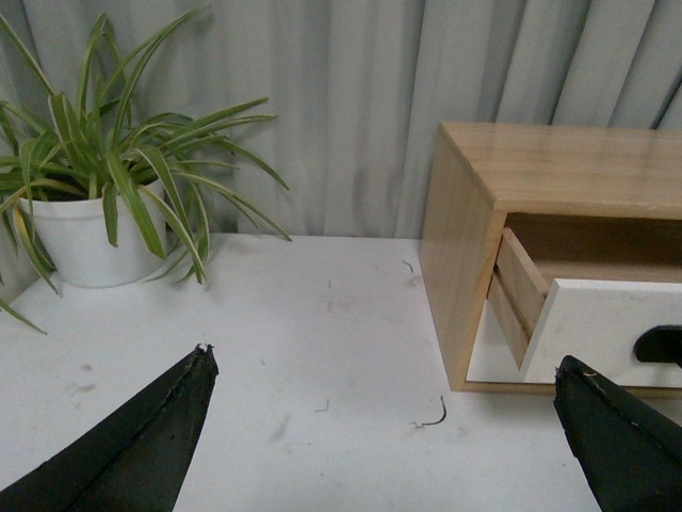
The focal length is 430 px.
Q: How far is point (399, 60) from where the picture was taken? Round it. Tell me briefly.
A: The depth is 0.56 m.
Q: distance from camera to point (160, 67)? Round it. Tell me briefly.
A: Point (160, 67) sits about 0.57 m away.
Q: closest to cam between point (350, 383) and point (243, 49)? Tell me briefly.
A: I'd say point (350, 383).
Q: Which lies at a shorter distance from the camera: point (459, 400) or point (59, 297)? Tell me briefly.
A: Point (459, 400) is closer to the camera.
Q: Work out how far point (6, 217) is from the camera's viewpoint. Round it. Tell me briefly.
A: 0.49 m from the camera.
